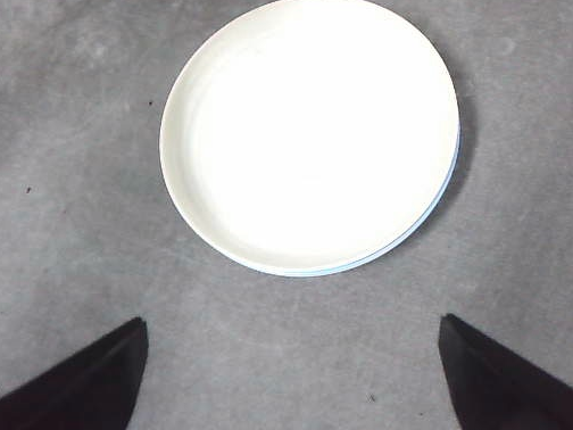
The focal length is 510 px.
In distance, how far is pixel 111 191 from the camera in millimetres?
405

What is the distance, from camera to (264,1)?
0.433 m

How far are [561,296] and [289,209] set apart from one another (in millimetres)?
178

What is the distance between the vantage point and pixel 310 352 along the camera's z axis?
32.9 centimetres

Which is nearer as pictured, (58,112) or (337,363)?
(337,363)

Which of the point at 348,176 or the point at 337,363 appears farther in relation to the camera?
the point at 348,176

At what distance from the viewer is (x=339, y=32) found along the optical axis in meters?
0.389

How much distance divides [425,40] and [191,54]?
19.3 centimetres

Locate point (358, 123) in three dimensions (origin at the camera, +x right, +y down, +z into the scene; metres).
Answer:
(0.052, -0.066, 0.369)

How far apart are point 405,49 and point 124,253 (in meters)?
0.253

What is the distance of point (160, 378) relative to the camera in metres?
0.347

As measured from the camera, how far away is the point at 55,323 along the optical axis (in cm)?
37.9

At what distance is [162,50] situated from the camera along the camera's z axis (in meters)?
0.439

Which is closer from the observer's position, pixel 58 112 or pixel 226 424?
pixel 226 424

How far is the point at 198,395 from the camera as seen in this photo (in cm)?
33.7

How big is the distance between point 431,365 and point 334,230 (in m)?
0.103

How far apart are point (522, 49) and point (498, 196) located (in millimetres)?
114

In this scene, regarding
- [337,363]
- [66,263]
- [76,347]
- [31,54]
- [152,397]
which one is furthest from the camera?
[31,54]

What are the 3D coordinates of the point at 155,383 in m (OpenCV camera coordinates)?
(-0.088, 0.113, 0.347)

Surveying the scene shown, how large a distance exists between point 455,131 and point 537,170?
0.197 feet

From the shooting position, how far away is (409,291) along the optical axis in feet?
1.075

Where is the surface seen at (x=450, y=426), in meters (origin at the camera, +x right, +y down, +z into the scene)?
(0.095, 0.121, 0.296)

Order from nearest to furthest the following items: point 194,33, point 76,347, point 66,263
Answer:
point 76,347 < point 66,263 < point 194,33
